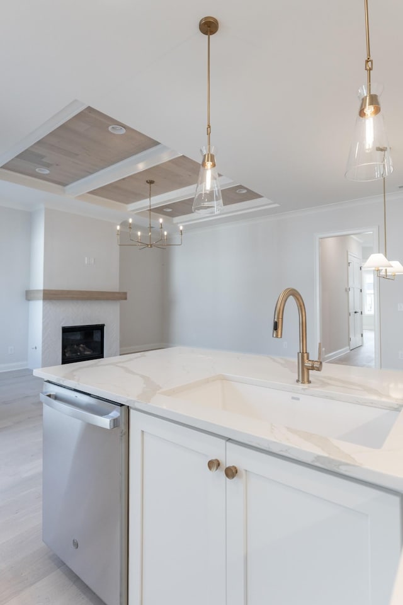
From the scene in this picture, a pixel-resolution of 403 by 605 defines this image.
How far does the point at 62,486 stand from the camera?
1435 mm

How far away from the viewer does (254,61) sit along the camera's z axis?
2.16 m

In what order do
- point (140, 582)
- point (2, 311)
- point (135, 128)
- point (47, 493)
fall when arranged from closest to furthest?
point (140, 582), point (47, 493), point (135, 128), point (2, 311)

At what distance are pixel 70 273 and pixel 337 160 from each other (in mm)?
4486

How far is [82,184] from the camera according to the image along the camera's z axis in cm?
493

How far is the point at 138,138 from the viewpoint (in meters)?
3.57

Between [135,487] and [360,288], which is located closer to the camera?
[135,487]

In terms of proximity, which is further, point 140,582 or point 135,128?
point 135,128

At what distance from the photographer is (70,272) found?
5.85 m

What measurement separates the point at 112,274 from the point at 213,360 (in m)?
5.13

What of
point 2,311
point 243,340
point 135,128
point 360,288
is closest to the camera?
point 135,128

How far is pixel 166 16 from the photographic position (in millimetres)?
1818

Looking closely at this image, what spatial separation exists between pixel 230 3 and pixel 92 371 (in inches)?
78.8

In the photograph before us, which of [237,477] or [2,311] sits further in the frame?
[2,311]

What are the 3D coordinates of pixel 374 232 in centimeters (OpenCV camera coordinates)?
(260, -104, 501)

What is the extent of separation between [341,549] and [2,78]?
124 inches

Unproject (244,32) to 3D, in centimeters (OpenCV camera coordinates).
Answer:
(25, -156, 193)

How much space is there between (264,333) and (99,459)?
520cm

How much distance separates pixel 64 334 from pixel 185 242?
329 centimetres

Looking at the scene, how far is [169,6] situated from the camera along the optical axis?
176cm

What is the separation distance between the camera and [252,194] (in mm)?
5387

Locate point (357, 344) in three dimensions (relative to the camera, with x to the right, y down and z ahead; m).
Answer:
(3.82, 1.02, 8.18)

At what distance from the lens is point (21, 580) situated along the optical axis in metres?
1.51
